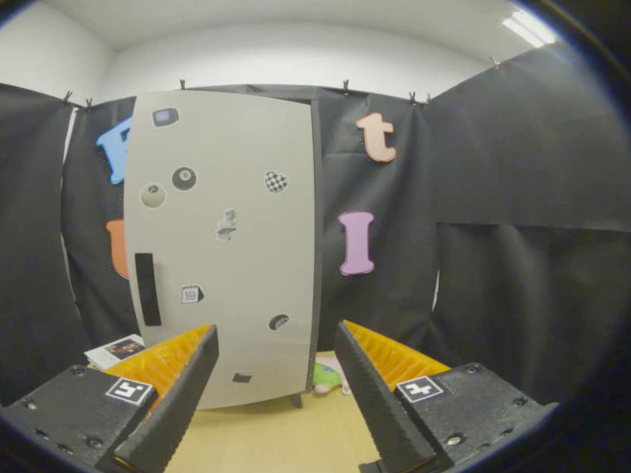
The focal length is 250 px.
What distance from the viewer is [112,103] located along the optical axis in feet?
2.662

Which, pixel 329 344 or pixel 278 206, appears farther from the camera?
pixel 329 344

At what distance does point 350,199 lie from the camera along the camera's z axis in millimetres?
1142

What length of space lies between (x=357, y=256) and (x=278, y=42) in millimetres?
1511

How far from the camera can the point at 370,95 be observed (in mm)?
1100

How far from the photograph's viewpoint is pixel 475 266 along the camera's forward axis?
0.924m

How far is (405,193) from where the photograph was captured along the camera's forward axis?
116.5 centimetres

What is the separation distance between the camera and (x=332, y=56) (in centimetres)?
109.9

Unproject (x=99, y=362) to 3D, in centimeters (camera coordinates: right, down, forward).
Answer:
(-69.5, 51.8, 48.9)

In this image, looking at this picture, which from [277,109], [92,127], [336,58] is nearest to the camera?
[277,109]

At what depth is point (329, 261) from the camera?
1.131 meters

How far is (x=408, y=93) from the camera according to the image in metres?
1.150

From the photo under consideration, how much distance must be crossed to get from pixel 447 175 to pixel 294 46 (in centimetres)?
120.1

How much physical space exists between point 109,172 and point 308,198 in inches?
40.14

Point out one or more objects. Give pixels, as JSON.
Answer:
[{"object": "shoe cabinet", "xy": [227, 249]}]

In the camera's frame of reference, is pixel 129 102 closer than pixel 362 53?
Yes

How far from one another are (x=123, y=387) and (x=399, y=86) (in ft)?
5.349

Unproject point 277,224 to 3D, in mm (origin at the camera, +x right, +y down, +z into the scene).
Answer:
(-77, -29, 499)
